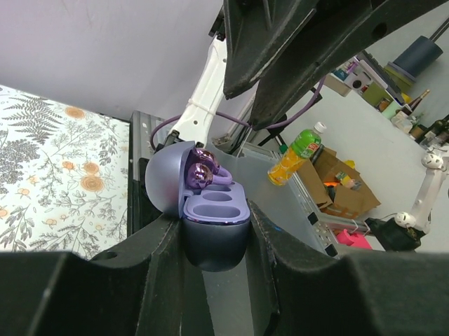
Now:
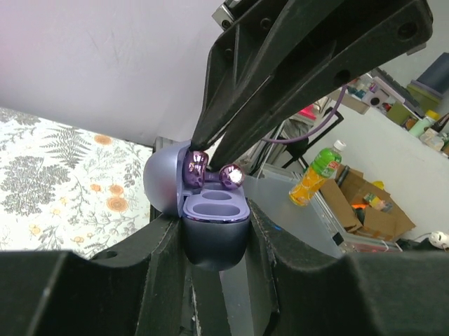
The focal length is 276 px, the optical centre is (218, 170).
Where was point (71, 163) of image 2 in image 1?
[39, 138]
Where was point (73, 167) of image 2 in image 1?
[42, 143]
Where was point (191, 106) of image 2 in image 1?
[171, 80]
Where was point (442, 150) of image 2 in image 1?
[410, 133]
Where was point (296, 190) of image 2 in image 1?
[275, 170]
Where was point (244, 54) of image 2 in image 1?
moved
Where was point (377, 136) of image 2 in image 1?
[352, 117]
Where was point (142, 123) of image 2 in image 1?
[117, 96]
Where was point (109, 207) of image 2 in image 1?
[83, 187]
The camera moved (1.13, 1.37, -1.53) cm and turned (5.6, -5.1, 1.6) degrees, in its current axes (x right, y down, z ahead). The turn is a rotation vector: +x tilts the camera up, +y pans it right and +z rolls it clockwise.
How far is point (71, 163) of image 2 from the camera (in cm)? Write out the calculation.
In image 1: (39, 138)
Lens distortion: small
With the camera's turn undone = (39, 138) rotated by (-5.6, 5.1, -1.6) degrees = (73, 170)
Parallax in y = 170 - 163 = 7 px, too small to triangulate
Depth by eye ≈ 55.9 cm
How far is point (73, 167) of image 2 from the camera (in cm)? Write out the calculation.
In image 1: (42, 143)
Lens distortion: small
With the camera's turn undone = (42, 143) rotated by (-5.6, 5.1, -1.6) degrees = (75, 175)
Parallax in y = 175 - 167 = 8 px, too small to triangulate
Depth by eye ≈ 55.3 cm
